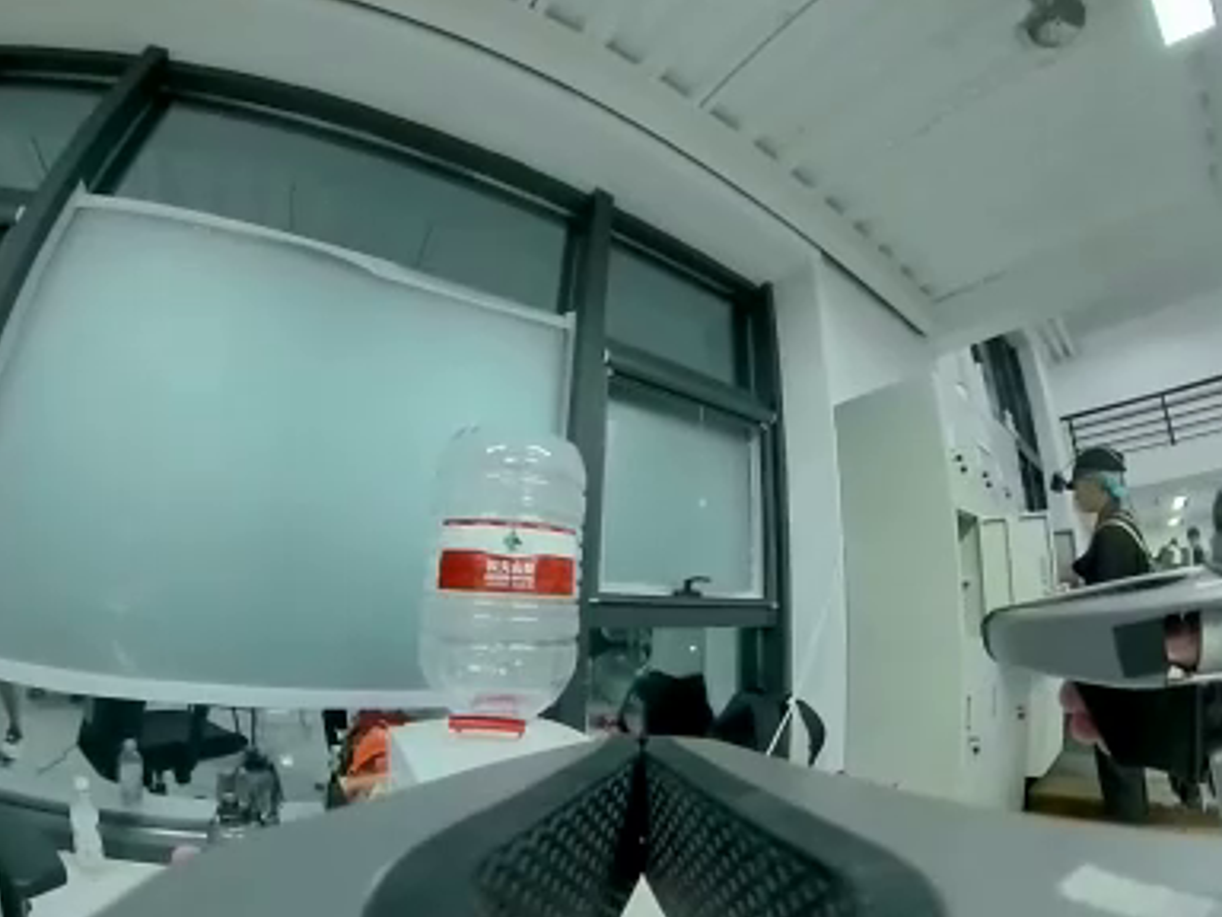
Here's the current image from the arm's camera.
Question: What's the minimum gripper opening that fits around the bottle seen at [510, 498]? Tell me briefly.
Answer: Maybe 20.3cm.

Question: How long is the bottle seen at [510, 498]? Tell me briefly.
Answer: Best guess, 40.9cm.

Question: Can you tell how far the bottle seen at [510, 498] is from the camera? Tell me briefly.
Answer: The depth is 64.8cm.

